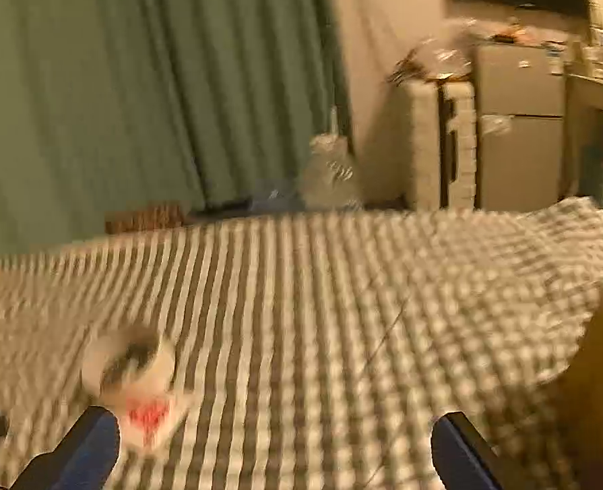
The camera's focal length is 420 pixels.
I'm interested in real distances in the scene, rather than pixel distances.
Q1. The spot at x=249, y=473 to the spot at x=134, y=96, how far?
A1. 187 centimeters

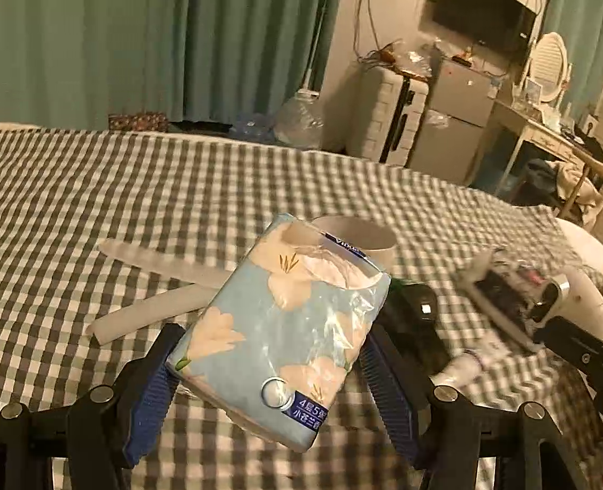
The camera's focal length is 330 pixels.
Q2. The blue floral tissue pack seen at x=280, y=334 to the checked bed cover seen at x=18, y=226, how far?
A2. 34 centimeters

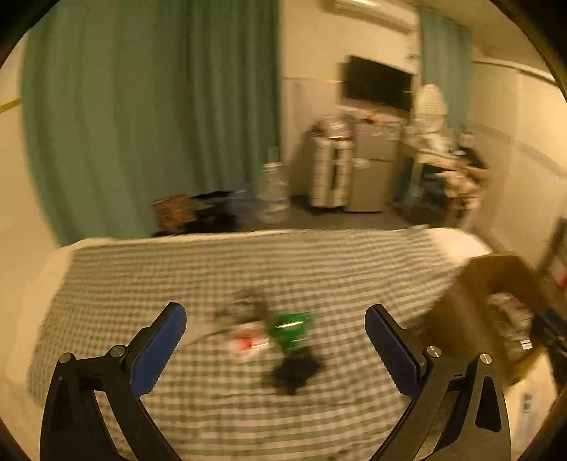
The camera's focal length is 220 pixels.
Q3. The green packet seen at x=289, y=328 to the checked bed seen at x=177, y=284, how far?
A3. 24 centimeters

